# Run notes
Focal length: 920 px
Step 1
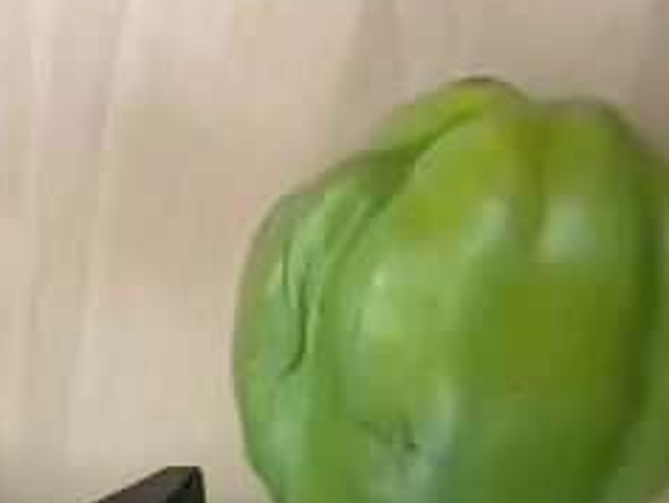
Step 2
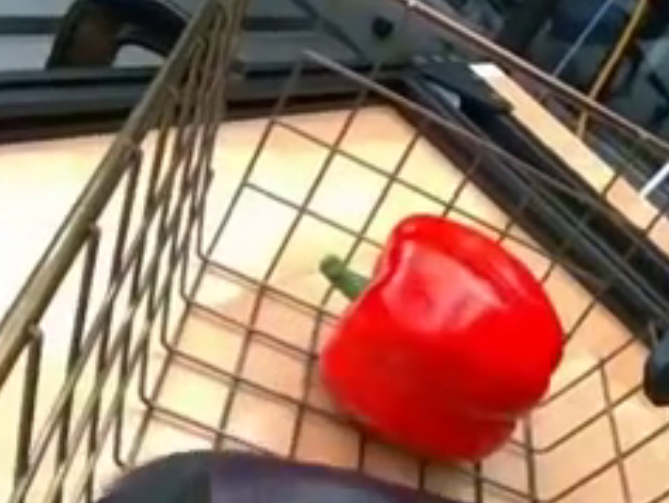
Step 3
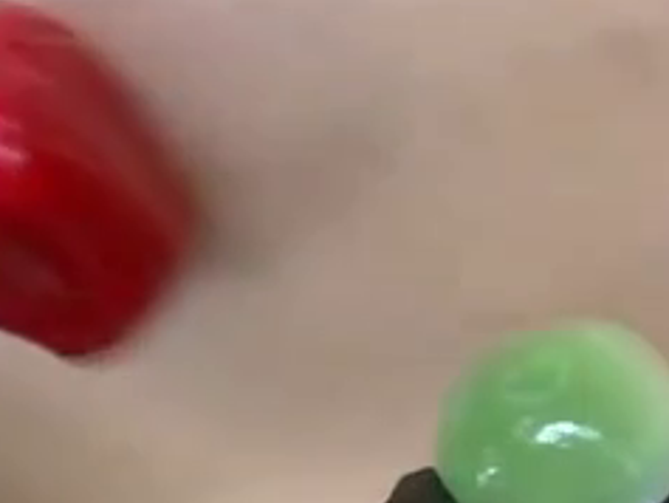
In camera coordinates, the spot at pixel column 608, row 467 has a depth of 0.094 m.
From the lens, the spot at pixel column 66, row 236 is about 0.095 m away.
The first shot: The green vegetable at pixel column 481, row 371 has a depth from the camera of 0.120 m.
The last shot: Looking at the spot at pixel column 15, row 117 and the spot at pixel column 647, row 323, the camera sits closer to the spot at pixel column 15, row 117.
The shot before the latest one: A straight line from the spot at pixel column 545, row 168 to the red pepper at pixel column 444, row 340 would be 0.289 m long.
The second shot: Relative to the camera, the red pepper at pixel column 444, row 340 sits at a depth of 0.297 m.
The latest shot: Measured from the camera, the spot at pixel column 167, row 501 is 0.147 m away.
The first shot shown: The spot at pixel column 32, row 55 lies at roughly 0.161 m from the camera.
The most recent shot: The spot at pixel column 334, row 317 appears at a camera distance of 0.126 m.
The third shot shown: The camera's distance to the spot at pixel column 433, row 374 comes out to 0.129 m.
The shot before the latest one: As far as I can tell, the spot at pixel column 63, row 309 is 0.315 m from the camera.
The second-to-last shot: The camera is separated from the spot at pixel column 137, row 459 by 0.281 m.
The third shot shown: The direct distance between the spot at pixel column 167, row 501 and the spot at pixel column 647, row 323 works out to 0.080 m.
